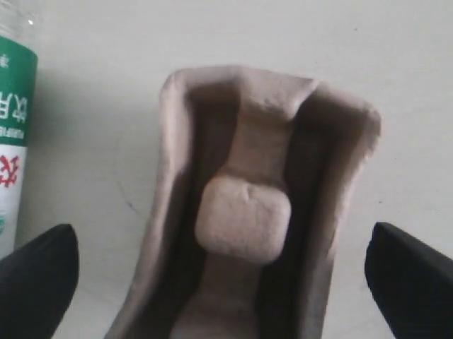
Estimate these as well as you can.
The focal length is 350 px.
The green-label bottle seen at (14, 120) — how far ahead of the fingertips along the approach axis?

2.3 cm.

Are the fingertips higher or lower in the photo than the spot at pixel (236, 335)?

Higher.

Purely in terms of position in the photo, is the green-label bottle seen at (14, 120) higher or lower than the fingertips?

Higher.

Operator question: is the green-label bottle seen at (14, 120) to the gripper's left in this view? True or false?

True.

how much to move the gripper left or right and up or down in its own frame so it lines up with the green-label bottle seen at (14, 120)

Left by 7.6 cm, up by 3.9 cm.

